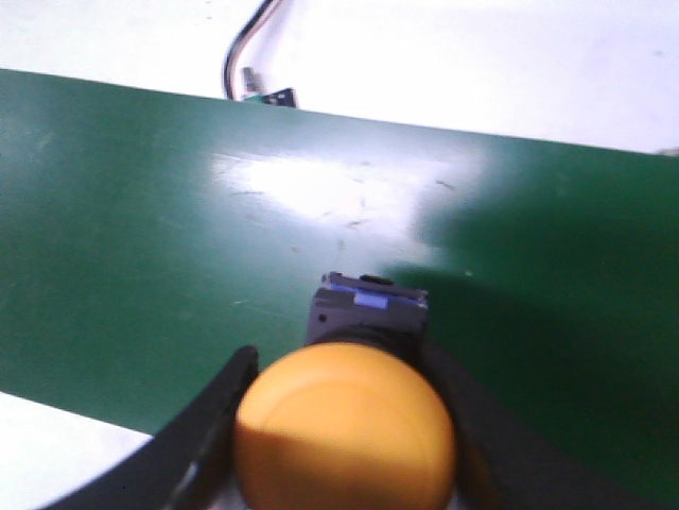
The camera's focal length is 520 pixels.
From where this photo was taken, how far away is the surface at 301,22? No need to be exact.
11 inches.
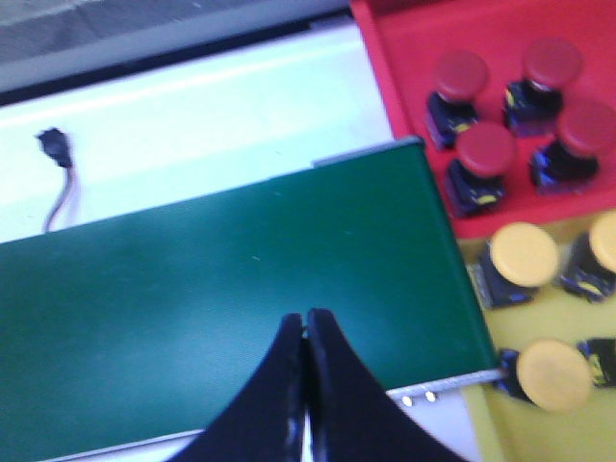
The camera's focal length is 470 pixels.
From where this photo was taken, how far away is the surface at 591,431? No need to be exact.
12 inches.
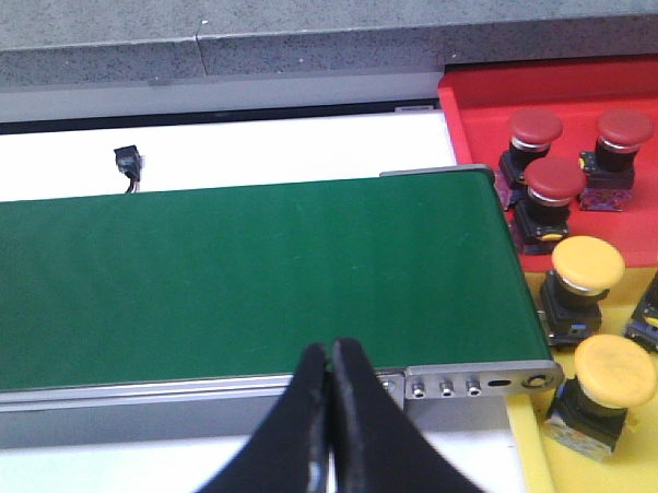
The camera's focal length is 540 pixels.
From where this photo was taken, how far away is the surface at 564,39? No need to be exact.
19 inches.
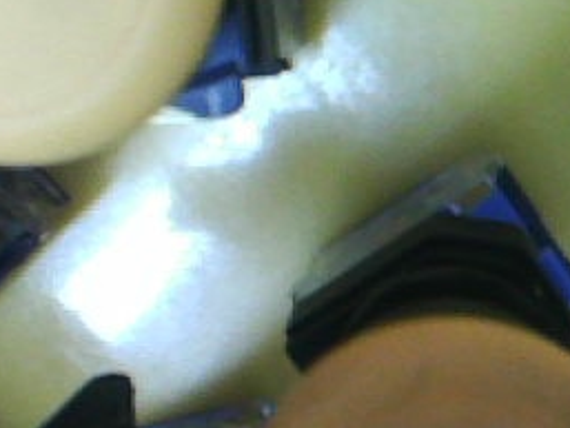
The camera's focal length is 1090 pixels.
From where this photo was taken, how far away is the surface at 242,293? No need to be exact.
7 inches.
